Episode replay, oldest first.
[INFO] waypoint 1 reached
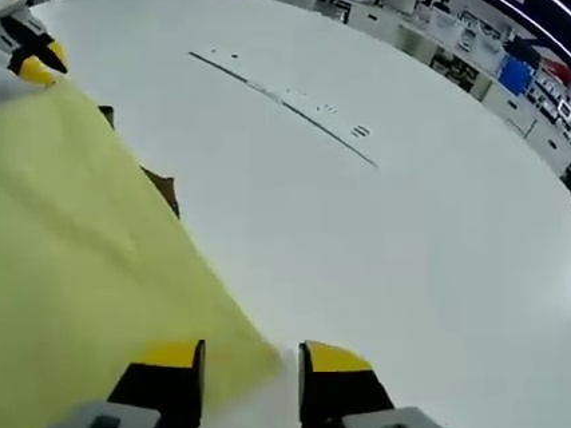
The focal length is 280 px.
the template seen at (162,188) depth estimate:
17 cm
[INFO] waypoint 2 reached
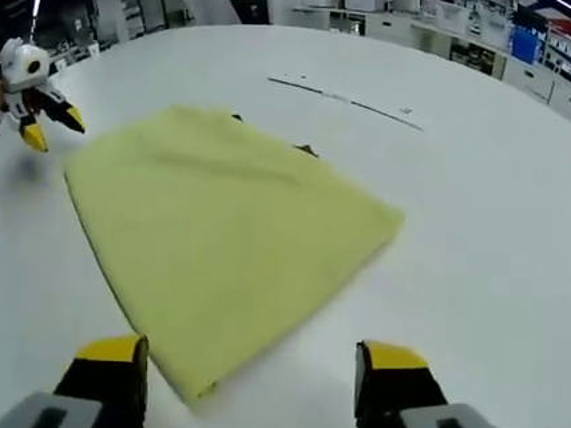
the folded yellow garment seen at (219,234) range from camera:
21 cm
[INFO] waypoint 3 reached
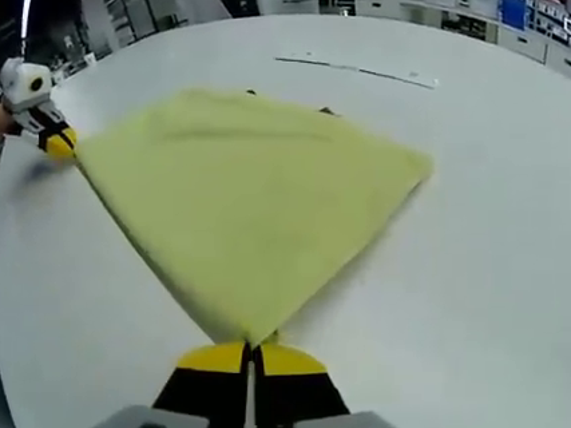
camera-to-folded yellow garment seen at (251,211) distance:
18 cm
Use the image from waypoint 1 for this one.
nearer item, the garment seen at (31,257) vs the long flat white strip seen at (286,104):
The garment
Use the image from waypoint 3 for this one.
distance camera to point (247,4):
218 cm
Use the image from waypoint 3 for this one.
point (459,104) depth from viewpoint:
29 cm
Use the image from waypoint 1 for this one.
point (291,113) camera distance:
27 cm
